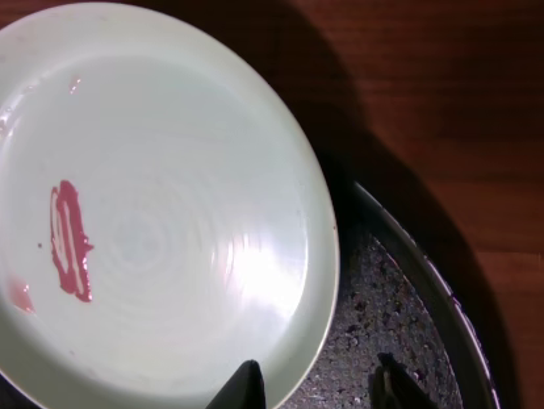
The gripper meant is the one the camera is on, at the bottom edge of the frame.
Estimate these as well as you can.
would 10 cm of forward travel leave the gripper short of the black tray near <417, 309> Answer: No.
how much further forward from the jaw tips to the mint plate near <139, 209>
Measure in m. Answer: ~0.101 m.
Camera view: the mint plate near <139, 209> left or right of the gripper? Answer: Left.
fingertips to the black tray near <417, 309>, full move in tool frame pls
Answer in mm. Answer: 48 mm to the right, 35 mm down and 84 mm forward.
